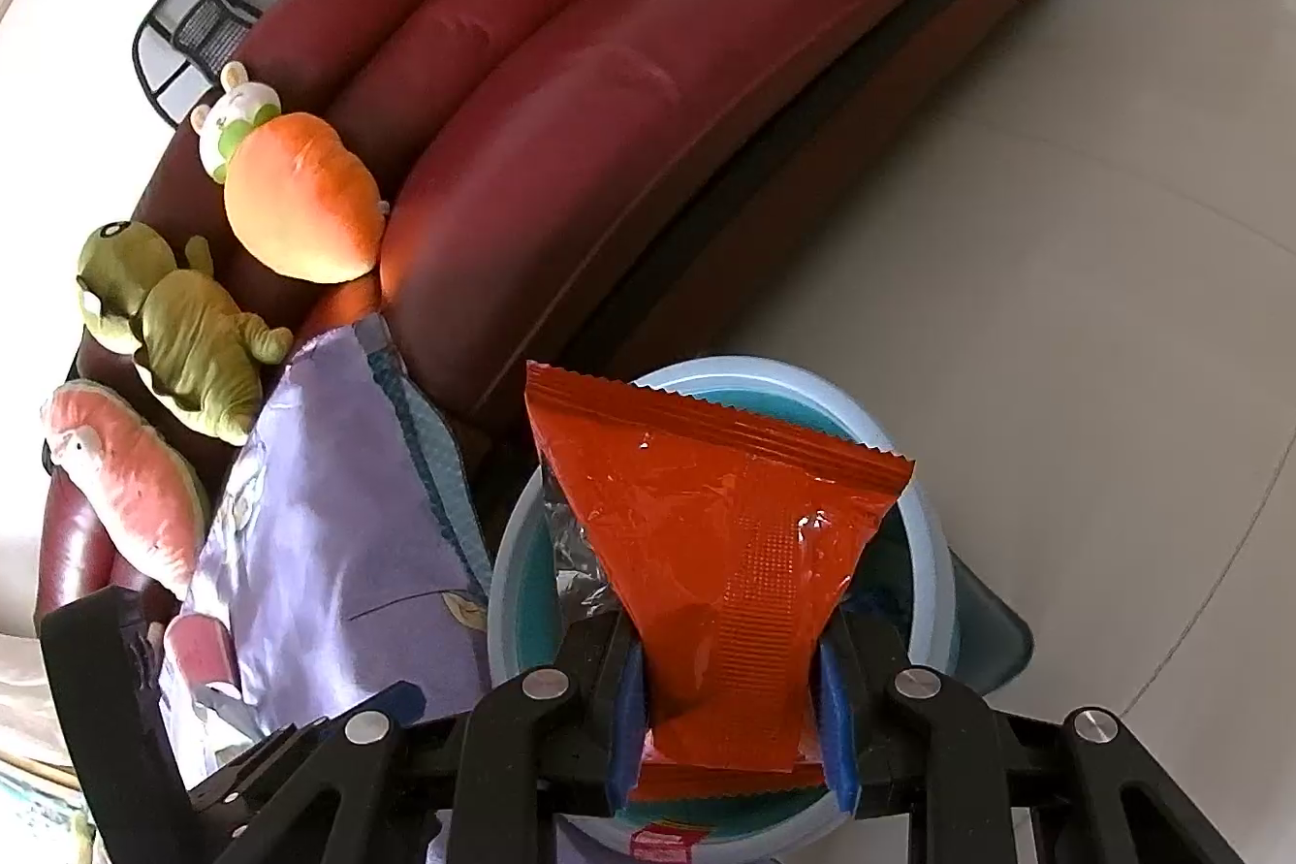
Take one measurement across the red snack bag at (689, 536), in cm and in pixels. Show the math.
Physical size ≈ 5.4 cm
Endpoints: (650, 689), (723, 406)
Apparent size = √((723 − 650)² + (689 − 406)²) = 292 px
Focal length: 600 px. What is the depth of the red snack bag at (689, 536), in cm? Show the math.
Depth = focal length × physical size ÷ apparent size = 600 × 5.4 ÷ 292 = 11.1 cm
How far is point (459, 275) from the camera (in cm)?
54.7
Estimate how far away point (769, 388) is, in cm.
26.9
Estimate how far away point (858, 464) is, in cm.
11.2
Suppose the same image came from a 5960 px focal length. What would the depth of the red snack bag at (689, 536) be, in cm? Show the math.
Depth = focal length × physical size ÷ apparent size = 5960 × 5.4 ÷ 292 = 110.2 cm
